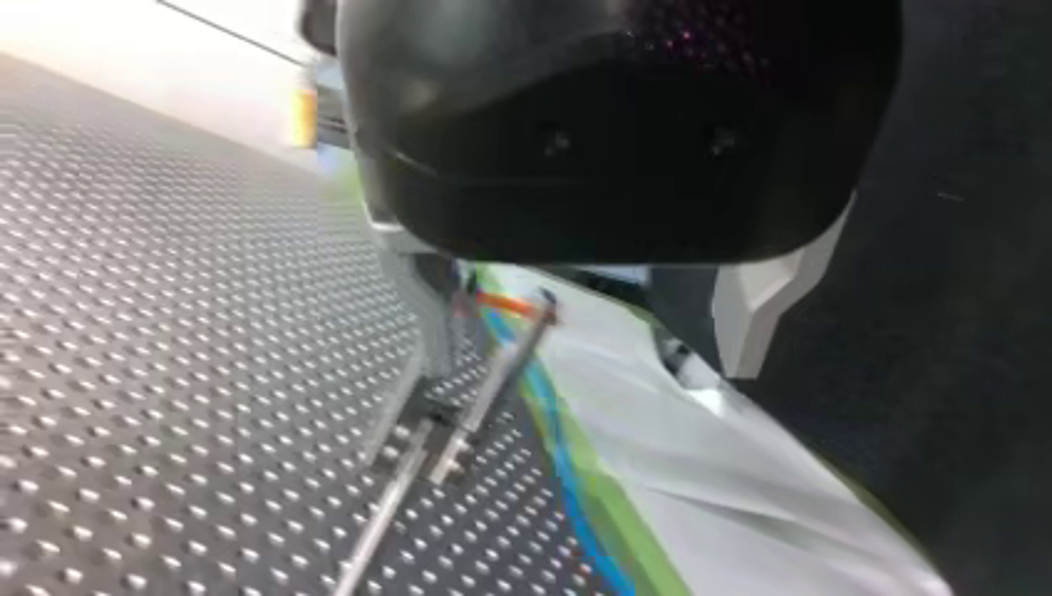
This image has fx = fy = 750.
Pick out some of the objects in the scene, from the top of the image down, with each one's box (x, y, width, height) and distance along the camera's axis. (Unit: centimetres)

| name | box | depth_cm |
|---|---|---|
| green tape strip | [476, 266, 214, 330] | 46.6 |
| white plastic sheet | [489, 266, 461, 330] | 58.0 |
| silver metal rod | [429, 293, 127, 191] | 20.5 |
| blue cable | [484, 308, 151, 288] | 48.4 |
| silver metal rod | [332, 420, 102, 176] | 22.5 |

